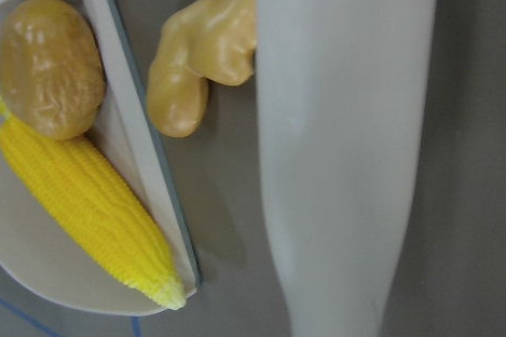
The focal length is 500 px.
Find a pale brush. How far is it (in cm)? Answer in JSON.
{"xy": [350, 122], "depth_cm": 12.2}
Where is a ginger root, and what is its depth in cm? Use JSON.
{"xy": [203, 63], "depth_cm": 24.7}
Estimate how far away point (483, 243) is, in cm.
22.0
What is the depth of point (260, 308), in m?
0.323
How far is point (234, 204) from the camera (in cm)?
30.7
